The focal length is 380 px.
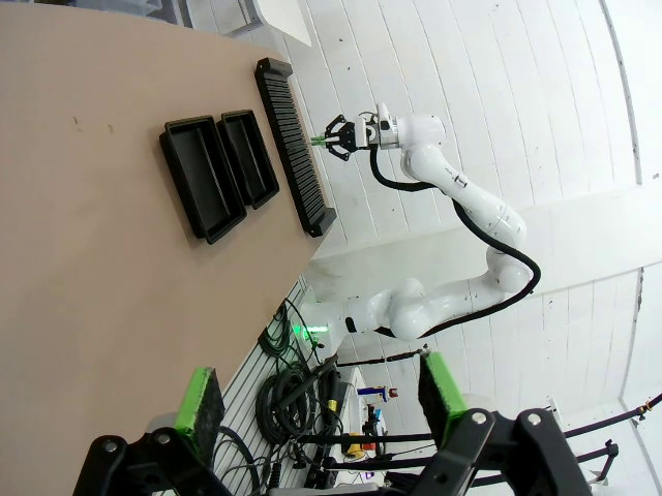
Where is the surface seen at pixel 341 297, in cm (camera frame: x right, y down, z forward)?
(8.4, 28.8, 236.9)

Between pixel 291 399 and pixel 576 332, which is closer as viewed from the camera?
pixel 291 399

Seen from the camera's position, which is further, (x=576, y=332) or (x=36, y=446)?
(x=576, y=332)

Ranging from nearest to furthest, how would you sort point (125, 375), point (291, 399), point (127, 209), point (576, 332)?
point (125, 375) < point (127, 209) < point (291, 399) < point (576, 332)

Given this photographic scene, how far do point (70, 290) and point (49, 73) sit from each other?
0.817 feet

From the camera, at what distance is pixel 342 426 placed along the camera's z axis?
1.143 metres

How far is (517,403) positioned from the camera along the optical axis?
2.532 meters

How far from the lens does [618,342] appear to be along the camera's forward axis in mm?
2101

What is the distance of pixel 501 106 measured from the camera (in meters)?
1.800

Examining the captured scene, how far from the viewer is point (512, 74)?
1.714m

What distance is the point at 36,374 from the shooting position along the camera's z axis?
10.11 inches

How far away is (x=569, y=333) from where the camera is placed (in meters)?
2.194

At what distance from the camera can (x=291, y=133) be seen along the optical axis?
95.8 cm

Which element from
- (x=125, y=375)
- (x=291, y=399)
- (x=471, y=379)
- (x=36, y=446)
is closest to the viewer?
(x=36, y=446)

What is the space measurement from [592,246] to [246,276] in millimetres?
2135

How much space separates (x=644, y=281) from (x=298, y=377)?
2382 mm

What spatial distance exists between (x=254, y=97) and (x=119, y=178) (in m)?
0.511

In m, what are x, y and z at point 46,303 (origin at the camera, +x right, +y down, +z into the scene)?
(-0.273, 0.050, 0.286)

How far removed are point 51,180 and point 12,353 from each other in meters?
0.181

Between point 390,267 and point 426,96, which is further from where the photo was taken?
point 390,267

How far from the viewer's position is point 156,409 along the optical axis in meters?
0.395

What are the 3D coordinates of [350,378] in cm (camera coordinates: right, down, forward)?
(8.2, 48.3, 136.6)

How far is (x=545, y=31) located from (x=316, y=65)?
4.387 feet
